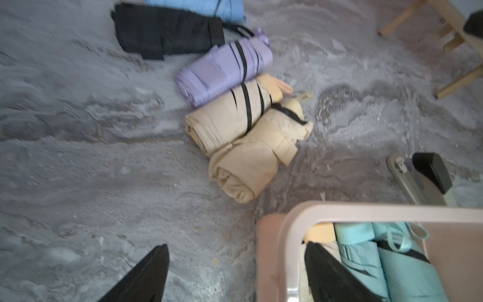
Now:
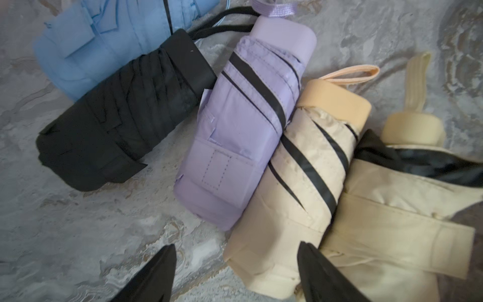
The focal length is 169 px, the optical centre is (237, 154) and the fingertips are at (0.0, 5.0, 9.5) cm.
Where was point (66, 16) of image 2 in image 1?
out of view
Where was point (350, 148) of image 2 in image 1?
[267, 104]
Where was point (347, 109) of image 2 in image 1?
[272, 89]
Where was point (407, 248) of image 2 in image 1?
[269, 138]
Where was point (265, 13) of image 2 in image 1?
[257, 36]
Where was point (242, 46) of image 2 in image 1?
[241, 39]
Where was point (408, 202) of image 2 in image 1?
[277, 122]
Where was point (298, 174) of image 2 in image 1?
[241, 94]
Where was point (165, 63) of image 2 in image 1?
[205, 22]
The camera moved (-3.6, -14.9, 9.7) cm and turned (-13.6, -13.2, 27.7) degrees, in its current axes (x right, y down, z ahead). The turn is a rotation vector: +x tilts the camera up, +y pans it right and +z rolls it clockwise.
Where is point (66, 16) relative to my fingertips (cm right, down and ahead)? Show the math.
Same point in image 1: out of view, so can't triangulate
Depth by eye ~ 12.9 cm
Right of the camera ~ -13.0 cm
Down from the camera ~ -9.9 cm
Offset = (right, down, depth) - fingertips = (-13.0, -9.9, 12.9) - (0.0, 5.0, 9.5) = (-13.0, -14.9, 3.4) cm
Between the fingers? no
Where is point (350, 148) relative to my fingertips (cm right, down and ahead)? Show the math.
Same point in image 1: (267, 104)
Lens distortion: small
With the camera's turn undone = (267, 104) rotated by (13.6, 13.2, -27.7) degrees = (271, 33)
Shift in y = 33 - 148 = -115 px
Pixels from centre = 33 - 154 = -121 px
Depth = (focal length * move down - pixels from centre * move ahead) / shift = (169 * (-14.9) - (-121) * 9.7) / (-115) = (-2518.1 - (-1173.7)) / (-115) = -1344.4 / (-115) = 11.7 cm
Right of the camera = (x - centre x) * depth / focal length = (350 - 237) * 11.7 / 169 = 7.8 cm
Down from the camera = (y - centre y) * depth / focal length = (148 - 154) * 11.7 / 169 = -0.4 cm
Offset = (right, down, depth) - fingertips = (7.8, -0.4, 11.7) - (0.0, 5.0, 9.5) = (7.8, -5.4, 2.2) cm
Between the fingers? no
